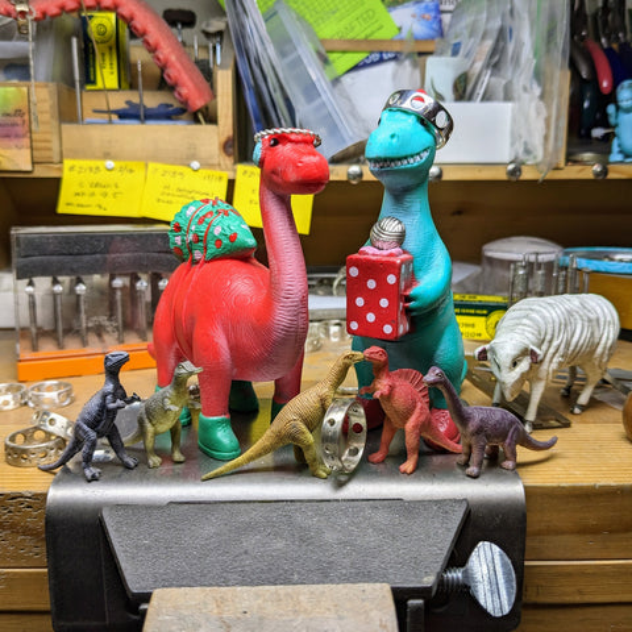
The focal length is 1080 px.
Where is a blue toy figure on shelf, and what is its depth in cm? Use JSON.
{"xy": [421, 240], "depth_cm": 31.4}
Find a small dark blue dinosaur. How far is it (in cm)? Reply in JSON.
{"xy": [100, 421], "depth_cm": 29.3}
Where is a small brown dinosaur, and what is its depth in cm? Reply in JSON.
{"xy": [298, 423], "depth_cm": 29.6}
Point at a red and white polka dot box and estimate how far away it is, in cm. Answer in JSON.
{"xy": [378, 295], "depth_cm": 30.5}
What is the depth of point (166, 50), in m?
0.406
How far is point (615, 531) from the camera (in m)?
0.300
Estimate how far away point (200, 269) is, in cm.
31.9
